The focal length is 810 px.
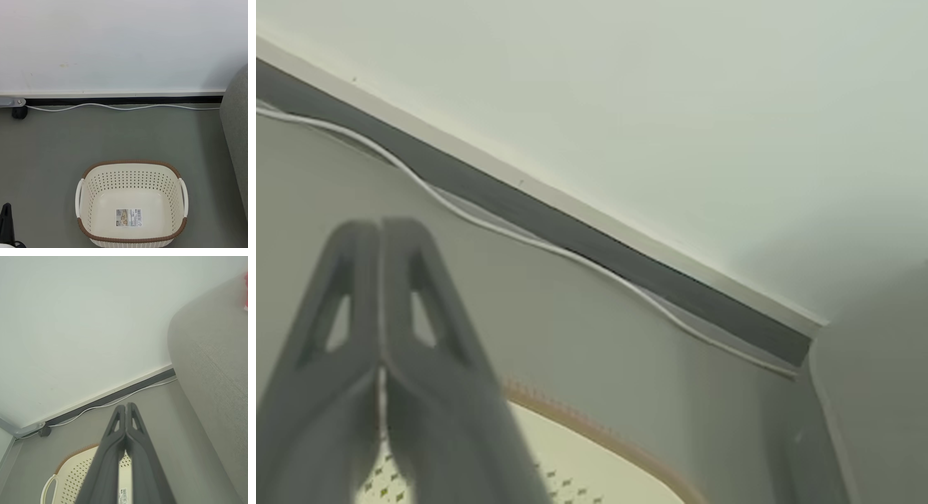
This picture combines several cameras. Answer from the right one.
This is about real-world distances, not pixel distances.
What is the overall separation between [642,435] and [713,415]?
116 millimetres

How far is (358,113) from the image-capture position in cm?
81.1

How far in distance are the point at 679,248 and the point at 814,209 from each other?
14.5 centimetres

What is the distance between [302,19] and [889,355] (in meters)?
0.62

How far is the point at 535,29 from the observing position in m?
0.77

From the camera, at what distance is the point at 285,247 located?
0.69m

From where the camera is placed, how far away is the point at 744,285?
98.9cm

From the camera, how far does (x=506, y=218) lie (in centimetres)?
90.6

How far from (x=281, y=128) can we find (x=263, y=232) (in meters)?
0.16

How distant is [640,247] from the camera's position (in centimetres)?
93.8

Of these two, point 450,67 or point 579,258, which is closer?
point 450,67

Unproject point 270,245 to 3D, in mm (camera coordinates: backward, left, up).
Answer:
(-677, 281, 4)

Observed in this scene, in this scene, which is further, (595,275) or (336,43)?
(595,275)

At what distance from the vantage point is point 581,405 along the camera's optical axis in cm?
79.2

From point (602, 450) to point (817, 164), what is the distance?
0.44 m

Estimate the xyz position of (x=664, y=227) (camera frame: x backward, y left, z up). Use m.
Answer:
(-0.937, -0.079, 0.030)

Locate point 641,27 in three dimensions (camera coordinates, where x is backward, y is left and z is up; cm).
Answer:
(-76.7, -4.7, 21.1)

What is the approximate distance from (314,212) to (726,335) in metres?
0.52

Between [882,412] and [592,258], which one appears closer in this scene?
[882,412]

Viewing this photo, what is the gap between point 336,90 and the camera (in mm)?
792

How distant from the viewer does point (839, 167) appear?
0.88 meters
